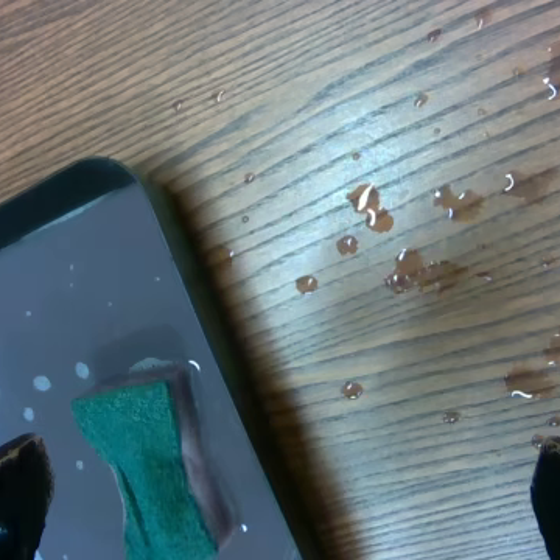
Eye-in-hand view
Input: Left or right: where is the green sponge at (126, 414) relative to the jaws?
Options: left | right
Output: left
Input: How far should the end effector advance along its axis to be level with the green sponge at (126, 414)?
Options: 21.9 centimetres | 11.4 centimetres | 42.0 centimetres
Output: 11.4 centimetres
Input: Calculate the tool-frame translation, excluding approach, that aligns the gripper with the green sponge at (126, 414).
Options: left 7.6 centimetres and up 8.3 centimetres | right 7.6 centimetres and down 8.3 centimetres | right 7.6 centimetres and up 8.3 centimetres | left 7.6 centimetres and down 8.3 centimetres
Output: left 7.6 centimetres and down 8.3 centimetres
